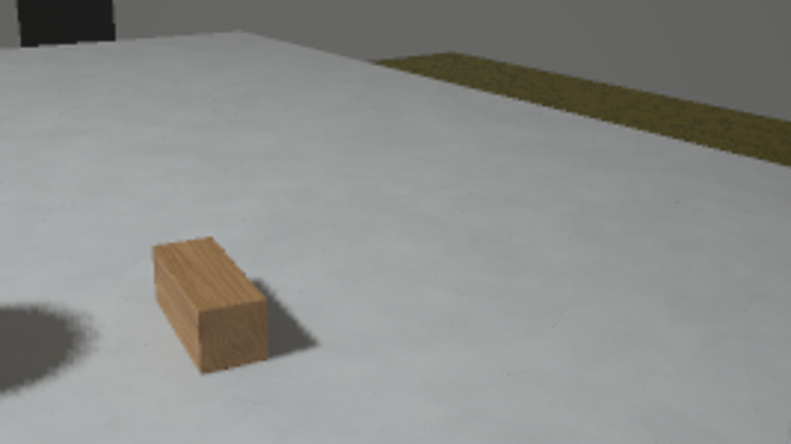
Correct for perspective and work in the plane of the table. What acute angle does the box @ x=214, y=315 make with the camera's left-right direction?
about 61 deg
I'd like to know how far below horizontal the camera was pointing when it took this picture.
about 21 deg
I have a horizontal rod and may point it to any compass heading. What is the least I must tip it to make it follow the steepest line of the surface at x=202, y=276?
about 0 deg
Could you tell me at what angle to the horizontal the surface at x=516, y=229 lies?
about 0 deg
